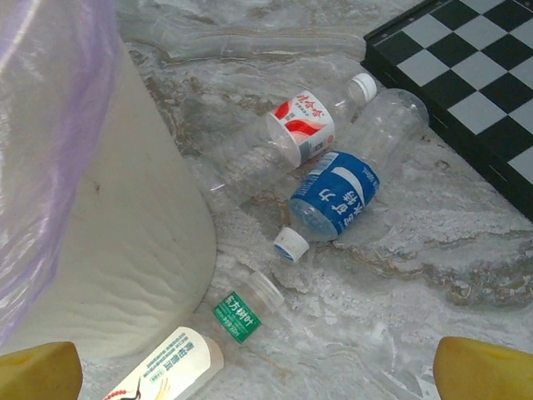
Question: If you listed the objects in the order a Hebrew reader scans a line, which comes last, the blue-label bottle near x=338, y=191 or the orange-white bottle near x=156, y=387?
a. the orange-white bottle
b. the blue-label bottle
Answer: a.

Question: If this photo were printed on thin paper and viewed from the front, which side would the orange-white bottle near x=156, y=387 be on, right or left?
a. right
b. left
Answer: b.

